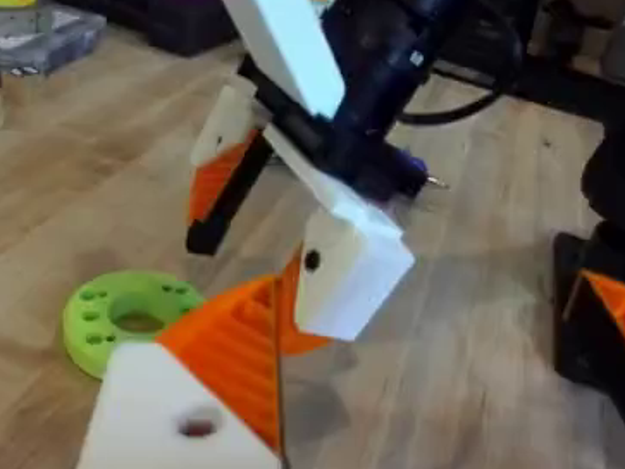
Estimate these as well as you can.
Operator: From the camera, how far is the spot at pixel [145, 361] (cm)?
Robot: 14 cm
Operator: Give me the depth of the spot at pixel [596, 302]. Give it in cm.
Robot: 18 cm
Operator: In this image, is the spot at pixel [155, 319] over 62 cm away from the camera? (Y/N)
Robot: N
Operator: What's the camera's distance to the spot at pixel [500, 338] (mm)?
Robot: 458 mm
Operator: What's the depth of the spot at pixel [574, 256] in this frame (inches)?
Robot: 22 in
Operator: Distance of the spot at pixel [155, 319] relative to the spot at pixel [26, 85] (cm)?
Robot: 33 cm
